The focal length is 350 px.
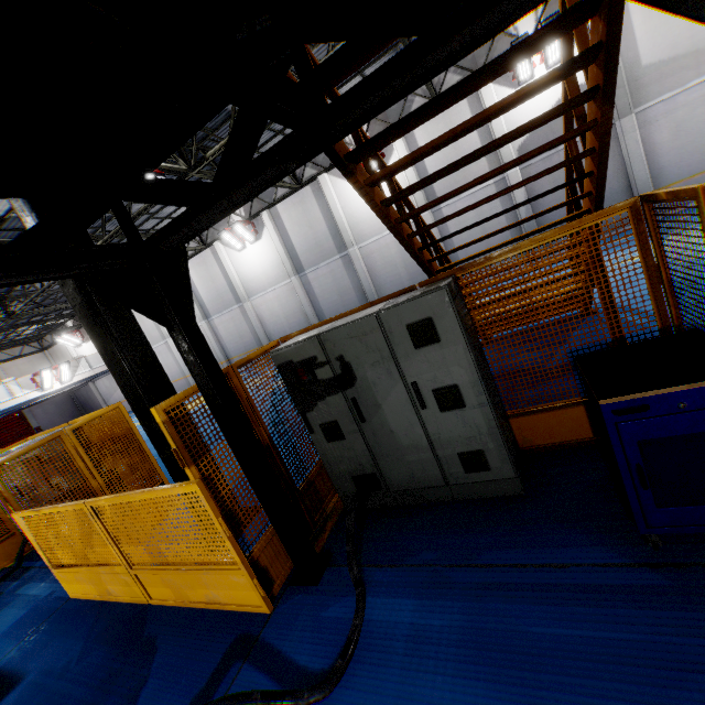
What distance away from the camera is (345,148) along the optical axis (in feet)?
10.7

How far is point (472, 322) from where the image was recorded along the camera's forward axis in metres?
3.77

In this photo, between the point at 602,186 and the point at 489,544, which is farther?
the point at 602,186

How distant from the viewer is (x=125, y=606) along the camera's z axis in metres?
4.45

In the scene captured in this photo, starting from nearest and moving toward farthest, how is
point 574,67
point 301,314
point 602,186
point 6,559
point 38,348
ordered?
point 574,67 < point 602,186 < point 6,559 < point 301,314 < point 38,348

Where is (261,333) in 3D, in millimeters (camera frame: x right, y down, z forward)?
(-5797, -1230, 22484)

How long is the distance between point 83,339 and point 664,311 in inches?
1454

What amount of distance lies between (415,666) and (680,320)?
3.44m

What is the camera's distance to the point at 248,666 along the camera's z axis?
2.94m

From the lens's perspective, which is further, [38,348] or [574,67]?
[38,348]

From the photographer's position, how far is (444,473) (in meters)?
3.71

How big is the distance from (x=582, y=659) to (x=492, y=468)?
1.53m

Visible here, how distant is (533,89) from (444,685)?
4.33 m

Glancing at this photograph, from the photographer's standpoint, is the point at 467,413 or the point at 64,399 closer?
the point at 467,413

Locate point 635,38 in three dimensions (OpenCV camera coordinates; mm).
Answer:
(9982, -11111, 12453)

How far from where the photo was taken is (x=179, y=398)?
326cm

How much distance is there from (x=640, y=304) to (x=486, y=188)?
36.1 feet

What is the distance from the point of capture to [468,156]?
333 cm

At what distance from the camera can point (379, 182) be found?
11.8 ft

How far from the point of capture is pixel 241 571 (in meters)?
3.31

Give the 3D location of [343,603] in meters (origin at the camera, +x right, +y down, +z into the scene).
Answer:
(-0.08, 2.24, 3.15)

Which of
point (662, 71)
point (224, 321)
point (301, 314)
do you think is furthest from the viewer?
point (224, 321)

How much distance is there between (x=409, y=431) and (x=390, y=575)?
132 centimetres
